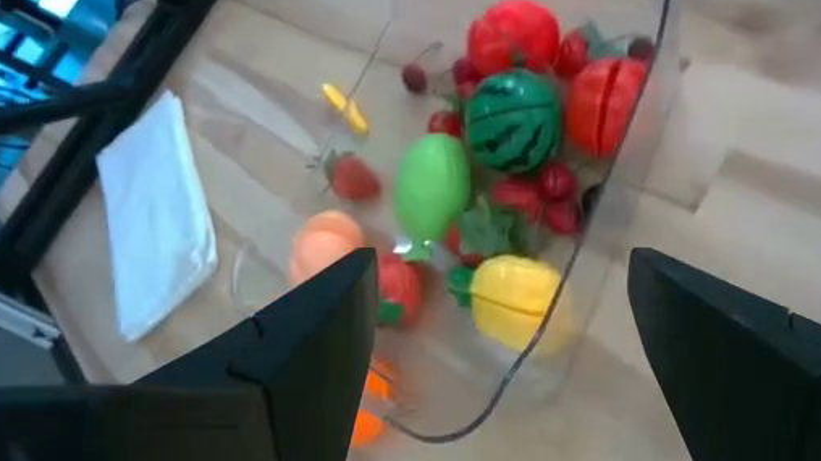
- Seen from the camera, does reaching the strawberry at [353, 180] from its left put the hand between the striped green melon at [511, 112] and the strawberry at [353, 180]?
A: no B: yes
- A
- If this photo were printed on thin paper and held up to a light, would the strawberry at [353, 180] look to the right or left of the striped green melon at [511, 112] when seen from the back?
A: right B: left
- A
